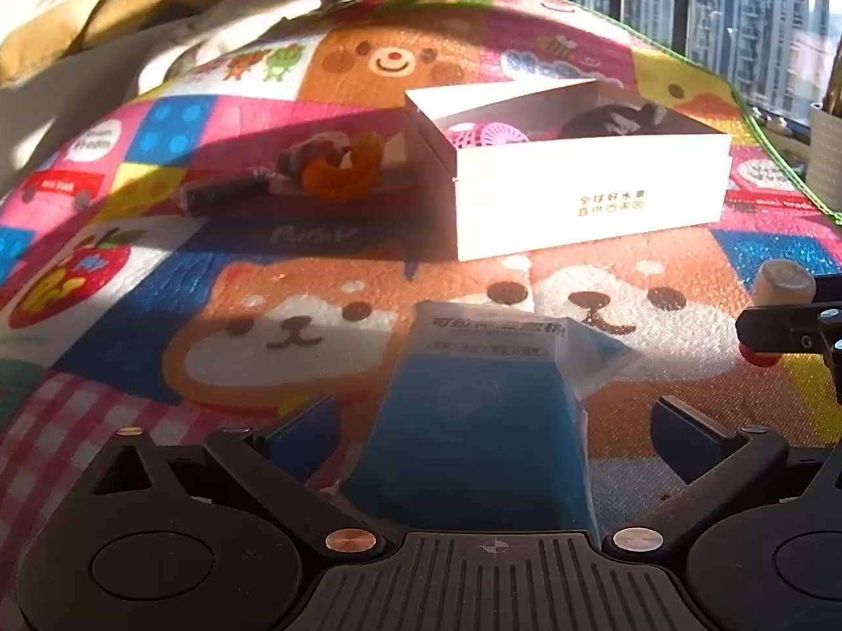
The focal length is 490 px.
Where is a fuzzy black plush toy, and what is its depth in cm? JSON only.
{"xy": [609, 120], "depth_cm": 33.1}
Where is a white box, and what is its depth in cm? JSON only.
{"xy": [515, 196], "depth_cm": 27.4}
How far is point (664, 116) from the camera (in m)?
0.33
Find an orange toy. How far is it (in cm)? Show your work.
Location: (327, 179)
Edge pixels: (309, 191), (383, 155)
Size in the image = √((383 - 309)² + (191 - 155)²) = 82 px
True size ≈ 6.3 cm
Depth = focal length × true size / size in the image = 490 × 6.3 / 82 = 37.6 cm
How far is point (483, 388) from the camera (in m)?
0.13
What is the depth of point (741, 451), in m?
0.08
